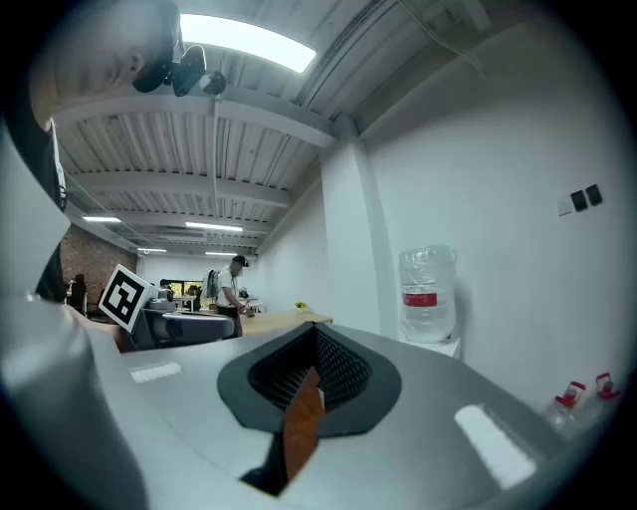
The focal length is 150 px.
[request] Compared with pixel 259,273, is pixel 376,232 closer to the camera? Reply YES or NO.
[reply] YES
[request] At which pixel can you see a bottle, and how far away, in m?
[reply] 425,294, 0.54 m
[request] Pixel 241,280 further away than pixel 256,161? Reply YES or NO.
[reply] YES
